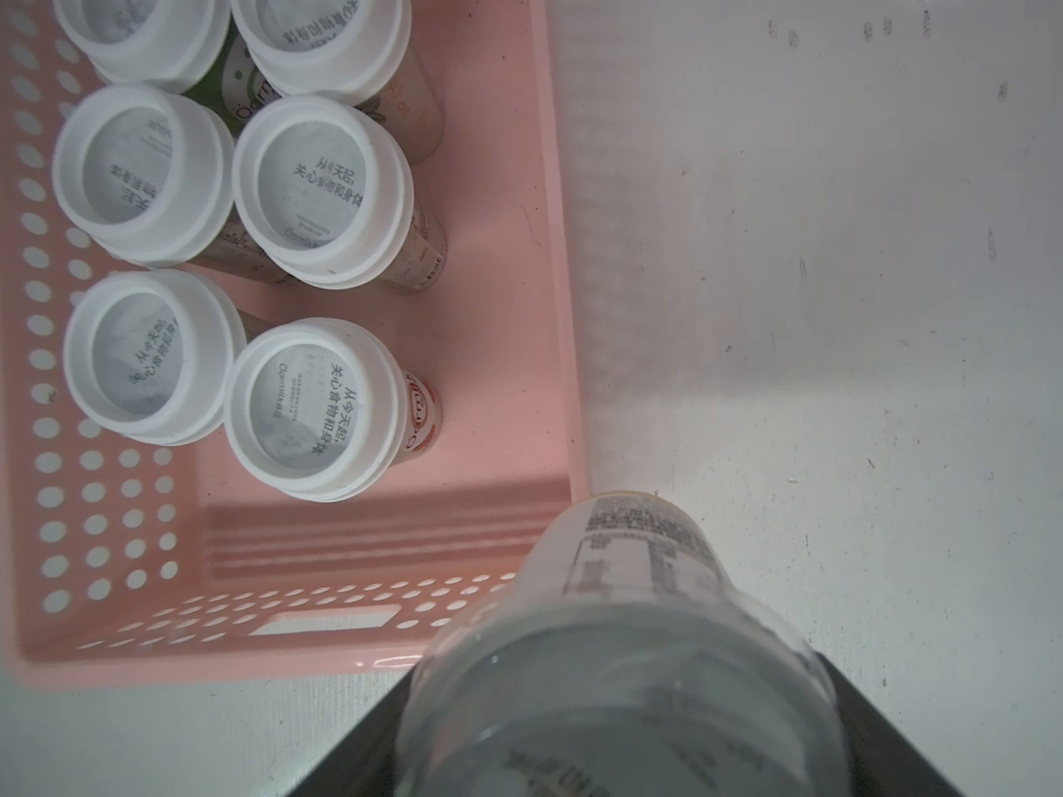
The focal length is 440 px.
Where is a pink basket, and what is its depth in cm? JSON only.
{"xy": [169, 574], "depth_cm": 25.1}
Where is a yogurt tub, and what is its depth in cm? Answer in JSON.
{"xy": [329, 413], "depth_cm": 18.6}
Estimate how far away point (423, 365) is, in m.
0.26
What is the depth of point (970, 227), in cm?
24.5
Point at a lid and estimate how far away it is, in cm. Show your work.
Pixel: (325, 45)
Edge pixels: (251, 52), (404, 52)
Apparent size = 404 - 251 = 153 px
Actual size ≈ 6.2 cm
Distance from the camera = focal length · actual size / apparent size = 440 · 6.2 / 153 = 17.8 cm
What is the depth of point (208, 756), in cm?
26.2
